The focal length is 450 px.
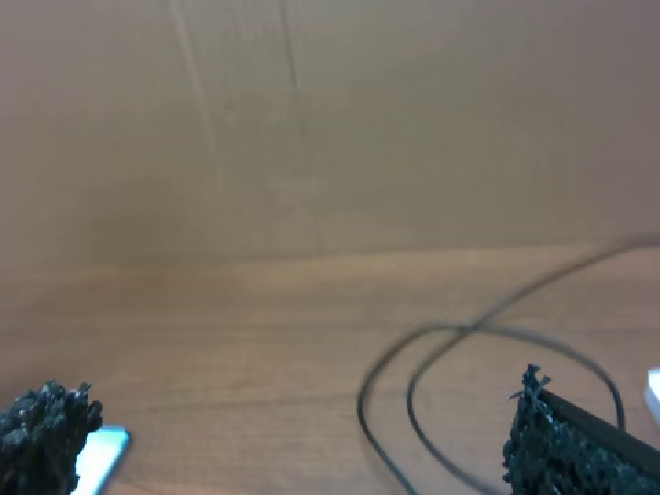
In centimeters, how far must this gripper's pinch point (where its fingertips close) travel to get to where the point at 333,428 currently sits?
33.8

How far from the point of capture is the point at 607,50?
49.1 centimetres

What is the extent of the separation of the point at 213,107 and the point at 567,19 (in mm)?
427

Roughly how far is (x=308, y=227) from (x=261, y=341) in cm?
20.3

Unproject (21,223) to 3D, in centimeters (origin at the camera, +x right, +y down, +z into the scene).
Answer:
(-55.4, -4.3, 76.2)

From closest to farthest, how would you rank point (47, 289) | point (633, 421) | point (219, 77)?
point (633, 421) → point (219, 77) → point (47, 289)

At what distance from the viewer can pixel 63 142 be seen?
665mm

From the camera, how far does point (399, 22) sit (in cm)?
50.9

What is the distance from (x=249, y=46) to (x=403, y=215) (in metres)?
0.30

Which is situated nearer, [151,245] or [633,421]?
[633,421]

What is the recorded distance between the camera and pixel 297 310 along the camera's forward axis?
1.861ft

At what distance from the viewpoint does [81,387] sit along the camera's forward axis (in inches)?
19.76

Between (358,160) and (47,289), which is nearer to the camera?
(358,160)

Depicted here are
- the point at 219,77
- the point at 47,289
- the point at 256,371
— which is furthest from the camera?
the point at 47,289

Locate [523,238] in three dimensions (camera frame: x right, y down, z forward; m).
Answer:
(0.257, -0.012, 0.612)

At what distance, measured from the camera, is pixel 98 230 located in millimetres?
737

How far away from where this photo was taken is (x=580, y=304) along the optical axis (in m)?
0.49

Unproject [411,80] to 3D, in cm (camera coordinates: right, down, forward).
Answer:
(9.7, -20.0, 53.8)

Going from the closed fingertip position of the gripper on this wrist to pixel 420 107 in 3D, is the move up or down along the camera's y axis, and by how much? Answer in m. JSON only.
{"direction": "up", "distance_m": 0.205}

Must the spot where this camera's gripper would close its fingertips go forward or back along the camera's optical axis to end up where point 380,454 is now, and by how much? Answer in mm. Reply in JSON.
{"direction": "forward", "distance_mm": 283}

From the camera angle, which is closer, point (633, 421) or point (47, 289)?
point (633, 421)

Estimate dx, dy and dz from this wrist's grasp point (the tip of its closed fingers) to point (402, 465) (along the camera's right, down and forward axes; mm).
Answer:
(64, 143, 271)

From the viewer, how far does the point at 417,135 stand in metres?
0.57

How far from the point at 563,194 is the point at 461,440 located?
1.156 feet

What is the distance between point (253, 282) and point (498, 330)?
330 millimetres

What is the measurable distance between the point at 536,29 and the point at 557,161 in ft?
0.51

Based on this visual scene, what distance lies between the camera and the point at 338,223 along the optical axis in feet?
2.13
